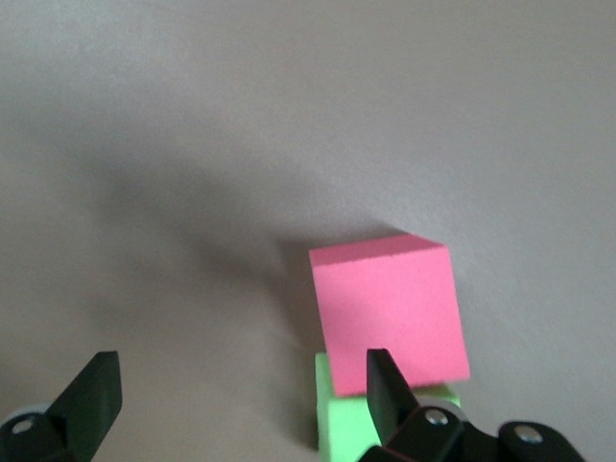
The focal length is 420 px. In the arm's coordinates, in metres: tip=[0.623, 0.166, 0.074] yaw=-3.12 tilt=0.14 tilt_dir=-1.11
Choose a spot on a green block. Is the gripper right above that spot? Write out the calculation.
Green block: at (340, 431)
Going straight down, the gripper lands at: (260, 308)
Error right in the picture: about 0.038 m
Error up in the picture: about -0.040 m
Picture right, in the arm's axes = (cos(yaw), sin(yaw)) = (cos(-3.12), sin(-3.12)) = (-1.000, -0.022)
Picture up, in the arm's axes = (-sin(yaw), cos(yaw)) = (0.022, -1.000)
Move = error right * picture right + error up * picture up = 0.038 * (-1.000, -0.022) + (-0.040) * (0.022, -1.000) = (-0.039, 0.039) m
New position = tip + move = (0.623, 0.166) + (-0.039, 0.039) = (0.584, 0.205) m
Distance to move = sqrt((-0.039)^2 + 0.039^2) = 0.055 m
Lined up (within 0.02 m)? 0.055 >= 0.02, so no
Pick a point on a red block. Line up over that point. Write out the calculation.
Red block: at (389, 312)
Going straight down, the gripper lands at: (260, 308)
Error right in the picture: about 0.062 m
Error up in the picture: about 0.011 m
Picture right, in the arm's axes = (cos(yaw), sin(yaw)) = (cos(-3.12), sin(-3.12)) = (-1.000, -0.022)
Picture up, in the arm's axes = (-sin(yaw), cos(yaw)) = (0.022, -1.000)
Move = error right * picture right + error up * picture up = 0.062 * (-1.000, -0.022) + 0.011 * (0.022, -1.000) = (-0.062, -0.012) m
New position = tip + move = (0.623, 0.166) + (-0.062, -0.012) = (0.561, 0.154) m
Distance to move = sqrt((-0.062)^2 + (-0.012)^2) = 0.063 m
Lined up to begin with (within 0.02 m)? 0.063 >= 0.02, so no
